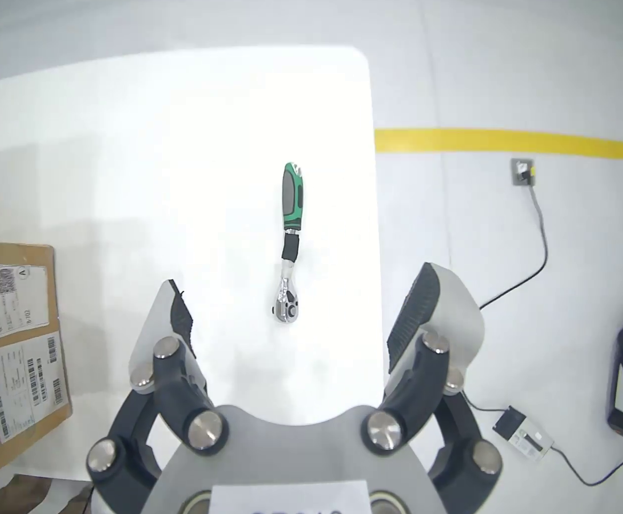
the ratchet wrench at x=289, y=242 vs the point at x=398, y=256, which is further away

point at x=398, y=256

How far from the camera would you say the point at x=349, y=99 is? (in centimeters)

32.3

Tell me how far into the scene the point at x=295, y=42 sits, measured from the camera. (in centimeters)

96.1

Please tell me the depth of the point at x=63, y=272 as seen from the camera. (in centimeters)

28.9

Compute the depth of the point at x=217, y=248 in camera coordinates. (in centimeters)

30.7

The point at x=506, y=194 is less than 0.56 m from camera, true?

no

